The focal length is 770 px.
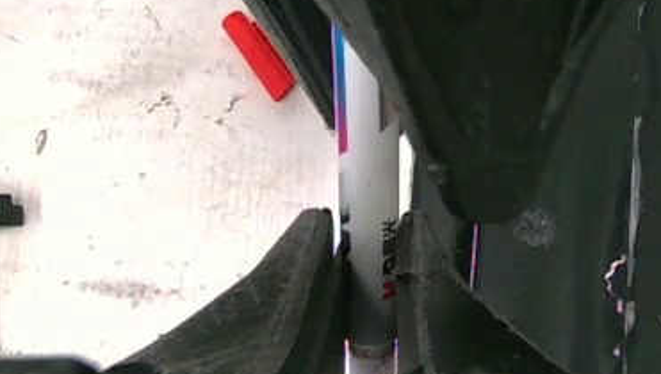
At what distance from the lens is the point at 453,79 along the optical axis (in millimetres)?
95

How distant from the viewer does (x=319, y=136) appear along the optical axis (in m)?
0.325

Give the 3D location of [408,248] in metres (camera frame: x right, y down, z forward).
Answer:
(0.012, 0.009, 0.120)

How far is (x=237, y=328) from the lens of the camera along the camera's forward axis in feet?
0.296

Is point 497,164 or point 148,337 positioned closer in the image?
point 497,164

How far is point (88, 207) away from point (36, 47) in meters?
0.074

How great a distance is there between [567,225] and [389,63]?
0.791 ft

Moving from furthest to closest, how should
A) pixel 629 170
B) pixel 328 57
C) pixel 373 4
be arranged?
pixel 629 170
pixel 328 57
pixel 373 4

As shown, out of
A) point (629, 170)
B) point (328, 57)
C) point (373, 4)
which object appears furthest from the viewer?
point (629, 170)

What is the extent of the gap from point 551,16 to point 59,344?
0.276 metres

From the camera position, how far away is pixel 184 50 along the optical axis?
33.4 centimetres

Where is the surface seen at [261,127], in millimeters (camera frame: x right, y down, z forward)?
(-28, -26, 328)

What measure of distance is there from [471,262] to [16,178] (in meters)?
0.192

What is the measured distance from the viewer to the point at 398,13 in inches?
3.41

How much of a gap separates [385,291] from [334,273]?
0.017 meters

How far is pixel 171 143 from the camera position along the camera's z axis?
12.97 inches

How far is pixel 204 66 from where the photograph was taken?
333 millimetres

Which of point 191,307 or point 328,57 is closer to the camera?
point 328,57

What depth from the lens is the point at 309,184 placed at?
1.060 feet

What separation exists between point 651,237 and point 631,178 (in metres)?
0.025

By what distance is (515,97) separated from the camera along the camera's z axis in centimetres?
10.1

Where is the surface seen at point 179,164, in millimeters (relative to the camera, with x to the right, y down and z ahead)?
(-62, -10, 328)

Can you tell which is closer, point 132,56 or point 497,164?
point 497,164
